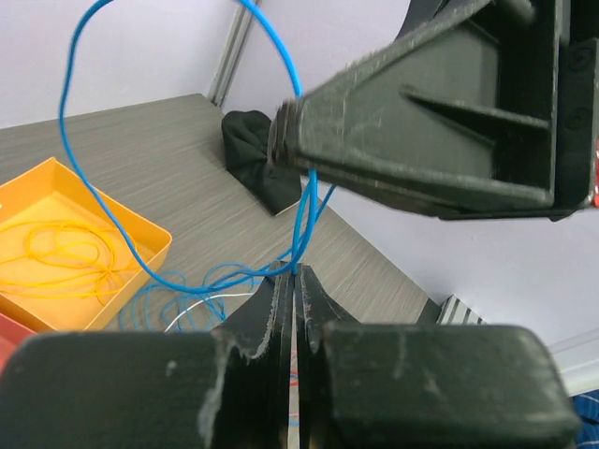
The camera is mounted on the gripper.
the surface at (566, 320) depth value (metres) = 0.69
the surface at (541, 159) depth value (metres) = 0.11
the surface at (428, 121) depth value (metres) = 0.10
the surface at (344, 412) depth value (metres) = 0.03
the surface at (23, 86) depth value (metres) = 0.55
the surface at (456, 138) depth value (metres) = 0.11
